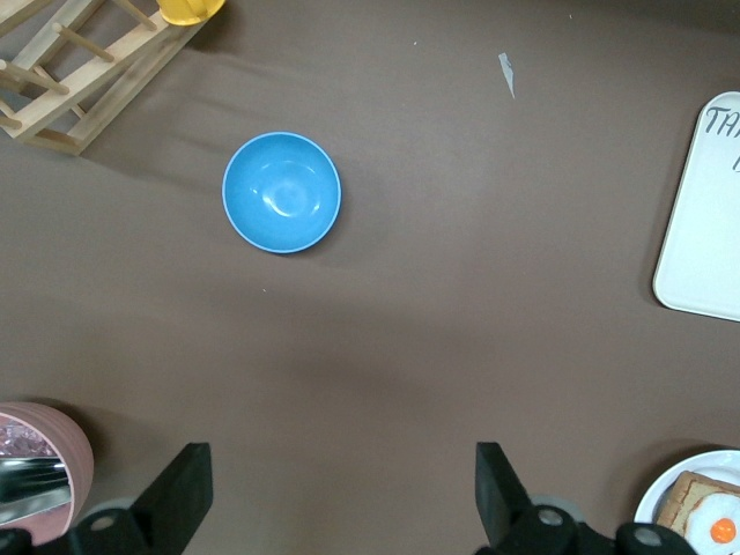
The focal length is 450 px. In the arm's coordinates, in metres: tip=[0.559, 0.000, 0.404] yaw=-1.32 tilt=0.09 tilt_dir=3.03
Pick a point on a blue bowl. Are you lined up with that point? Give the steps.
Blue bowl: pixel (281, 182)
Going straight down, the gripper lands at: (375, 277)
Offset right in the image ≈ -0.109 m
Offset up in the image ≈ 0.121 m
Image right, in the arm's axes = (cos(yaw), sin(yaw)) = (cos(-1.32), sin(-1.32)) = (0.248, -0.969)
Image up, in the arm's axes = (-sin(yaw), cos(yaw)) = (0.969, 0.248)
Move = offset right × image right + offset up × image up = -0.109 × (0.248, -0.969) + 0.121 × (0.969, 0.248) = (0.090, 0.136) m
Target = tip + move = (0.559, 0.000) + (0.090, 0.136) = (0.649, 0.136) m
Distance to move = √(0.090² + 0.136²) = 0.163 m
Lined up (within 0.02 m)? 0.163 ≥ 0.02, so no
